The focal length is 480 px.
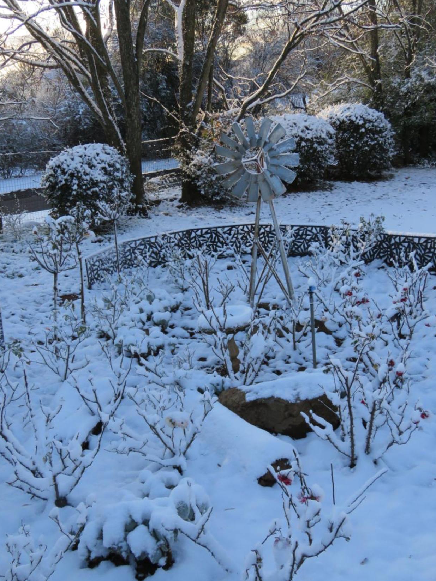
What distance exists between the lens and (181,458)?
109 inches

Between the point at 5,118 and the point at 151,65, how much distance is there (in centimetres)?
872

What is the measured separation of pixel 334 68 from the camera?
1584cm

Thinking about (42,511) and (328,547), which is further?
(42,511)

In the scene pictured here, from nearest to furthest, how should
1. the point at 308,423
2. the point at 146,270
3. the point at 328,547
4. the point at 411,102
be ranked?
1. the point at 328,547
2. the point at 308,423
3. the point at 146,270
4. the point at 411,102

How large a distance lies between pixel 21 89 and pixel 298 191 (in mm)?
9412

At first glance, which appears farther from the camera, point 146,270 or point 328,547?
point 146,270

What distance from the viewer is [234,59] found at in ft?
72.4

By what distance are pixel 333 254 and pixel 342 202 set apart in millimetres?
4299

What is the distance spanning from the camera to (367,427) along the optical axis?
306 cm

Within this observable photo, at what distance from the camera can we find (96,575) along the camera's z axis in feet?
6.95

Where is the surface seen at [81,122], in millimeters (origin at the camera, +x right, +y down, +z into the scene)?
(-4569, -5606, 16070)

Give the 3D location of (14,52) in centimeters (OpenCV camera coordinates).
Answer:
(-327, -383, 774)

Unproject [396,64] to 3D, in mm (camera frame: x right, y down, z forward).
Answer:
(4743, -5999, 12904)

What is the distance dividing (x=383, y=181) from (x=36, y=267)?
8097 millimetres

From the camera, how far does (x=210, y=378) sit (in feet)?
12.2

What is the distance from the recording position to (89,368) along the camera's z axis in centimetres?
403

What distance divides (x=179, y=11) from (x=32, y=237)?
5447 mm

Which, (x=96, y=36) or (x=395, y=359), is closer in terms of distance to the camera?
(x=395, y=359)

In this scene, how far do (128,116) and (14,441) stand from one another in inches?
305

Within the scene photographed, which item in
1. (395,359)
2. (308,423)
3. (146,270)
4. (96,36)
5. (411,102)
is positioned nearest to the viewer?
(308,423)

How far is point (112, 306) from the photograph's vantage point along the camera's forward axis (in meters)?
4.67

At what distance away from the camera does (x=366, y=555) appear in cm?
211
